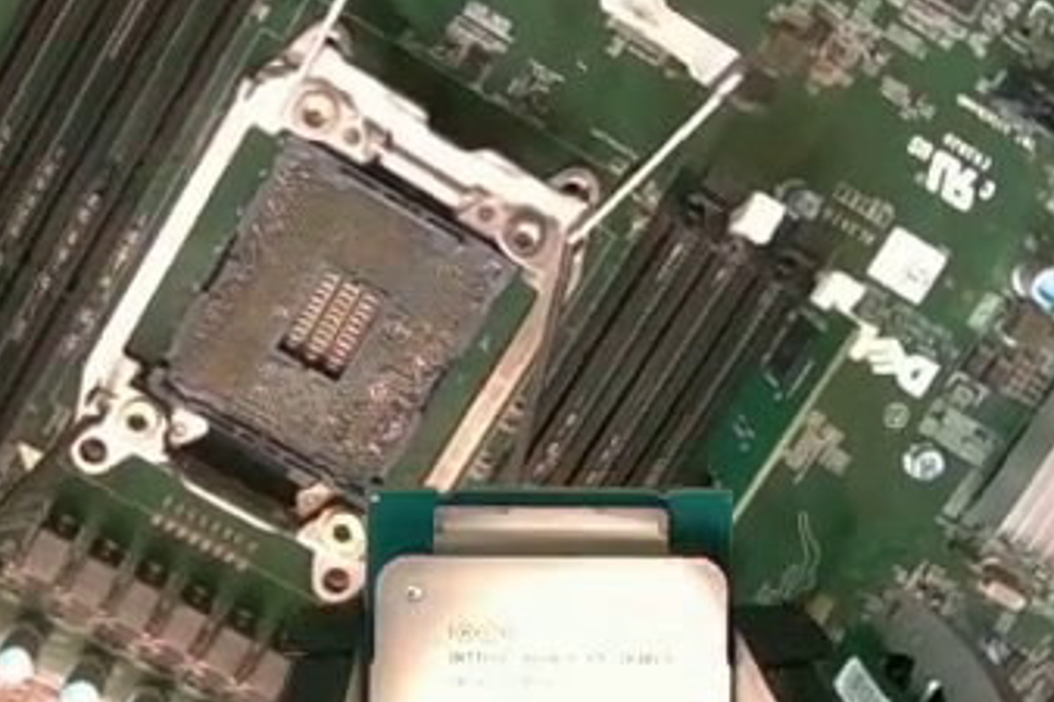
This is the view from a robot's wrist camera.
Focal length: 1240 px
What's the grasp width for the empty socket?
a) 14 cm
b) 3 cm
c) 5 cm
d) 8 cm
c)

